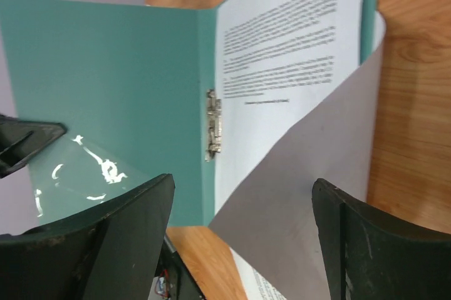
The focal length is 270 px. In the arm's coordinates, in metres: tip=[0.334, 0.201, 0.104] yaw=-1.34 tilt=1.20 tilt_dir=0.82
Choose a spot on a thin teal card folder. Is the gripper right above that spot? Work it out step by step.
Thin teal card folder: at (111, 62)
Where the gripper would land: (342, 172)
Error right in the image ≈ -0.260 m
Error up in the image ≈ 0.133 m
Image right, in the arm's axes = (cos(yaw), sin(yaw)) = (cos(-1.34), sin(-1.34)) = (0.229, -0.973)
Image up, in the arm's axes = (-sin(yaw), cos(yaw)) = (0.973, 0.229)
Move = error right * image right + error up * image up = -0.260 * (0.229, -0.973) + 0.133 * (0.973, 0.229) = (0.070, 0.283) m
Target = tip + move = (0.334, 0.201) + (0.070, 0.283) = (0.404, 0.484) m
Distance to move = sqrt(0.070^2 + 0.283^2) = 0.292 m
Lined up (within 0.02 m)? 0.292 >= 0.02, so no
